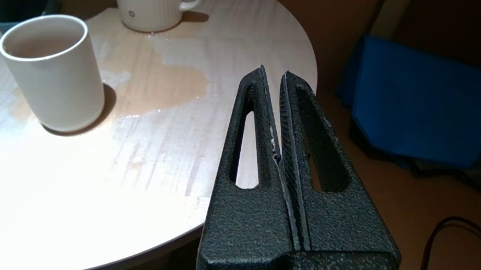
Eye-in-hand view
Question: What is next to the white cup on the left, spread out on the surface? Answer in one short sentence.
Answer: A puddle of pale brown liquid is next to the cup.

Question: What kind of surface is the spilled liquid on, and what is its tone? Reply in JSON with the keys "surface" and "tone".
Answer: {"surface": "tabletop", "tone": "light"}

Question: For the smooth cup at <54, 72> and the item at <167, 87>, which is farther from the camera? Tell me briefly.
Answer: My answer is the item at <167, 87>.

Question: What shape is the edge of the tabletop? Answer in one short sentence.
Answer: The edge of the tabletop is curved.

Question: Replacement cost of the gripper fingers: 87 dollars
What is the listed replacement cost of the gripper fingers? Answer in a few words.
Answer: 87 dollars

